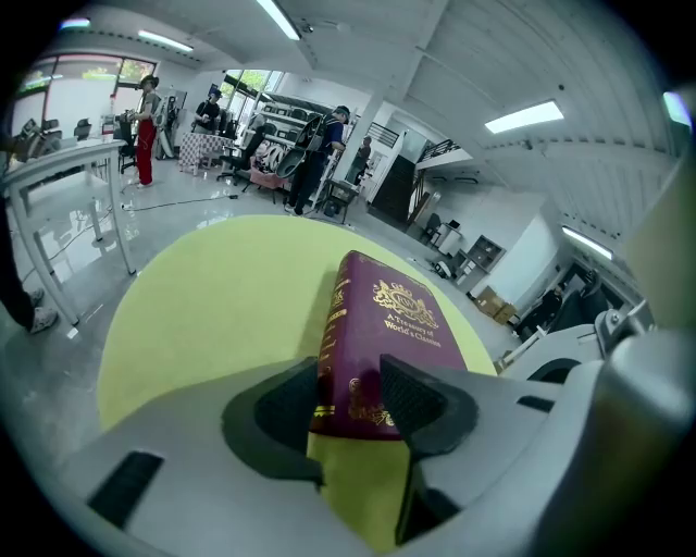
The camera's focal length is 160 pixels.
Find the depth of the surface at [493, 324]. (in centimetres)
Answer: 261.3 cm
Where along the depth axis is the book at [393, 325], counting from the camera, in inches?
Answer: 4.9 in
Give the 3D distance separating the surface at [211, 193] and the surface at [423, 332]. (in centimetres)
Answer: 281.6 cm
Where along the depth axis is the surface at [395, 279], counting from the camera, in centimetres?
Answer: 17.0 cm
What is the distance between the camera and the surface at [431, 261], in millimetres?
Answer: 3806 mm
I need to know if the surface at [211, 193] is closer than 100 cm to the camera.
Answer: no
